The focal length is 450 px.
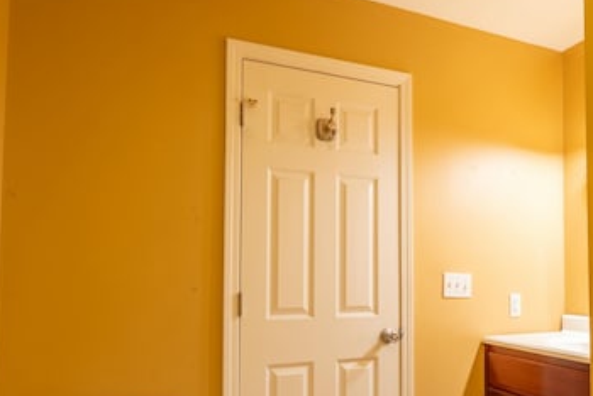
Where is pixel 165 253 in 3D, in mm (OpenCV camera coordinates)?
(-464, 210, 1685)

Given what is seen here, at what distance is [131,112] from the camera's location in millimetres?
1740

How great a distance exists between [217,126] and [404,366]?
125cm

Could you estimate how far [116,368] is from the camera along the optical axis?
157cm

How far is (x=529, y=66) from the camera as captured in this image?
7.68 feet

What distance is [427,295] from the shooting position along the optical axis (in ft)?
6.46

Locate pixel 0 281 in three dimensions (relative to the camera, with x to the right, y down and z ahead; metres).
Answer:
(-0.94, 0.28, 1.54)

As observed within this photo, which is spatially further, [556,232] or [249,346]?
[556,232]

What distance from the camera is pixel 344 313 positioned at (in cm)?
183

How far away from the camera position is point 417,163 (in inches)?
80.5

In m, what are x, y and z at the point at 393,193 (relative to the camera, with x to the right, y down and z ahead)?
(0.44, -0.01, 1.98)

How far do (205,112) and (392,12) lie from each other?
98cm

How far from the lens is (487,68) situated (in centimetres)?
226

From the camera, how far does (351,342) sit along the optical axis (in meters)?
1.81

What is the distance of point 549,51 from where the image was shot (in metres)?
2.40

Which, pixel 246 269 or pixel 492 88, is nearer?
pixel 246 269

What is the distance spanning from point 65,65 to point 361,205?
1.18 meters

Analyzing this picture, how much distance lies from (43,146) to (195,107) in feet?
1.71

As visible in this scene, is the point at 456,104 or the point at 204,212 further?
the point at 456,104

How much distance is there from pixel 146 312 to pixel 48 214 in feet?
1.49

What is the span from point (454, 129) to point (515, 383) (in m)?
1.19
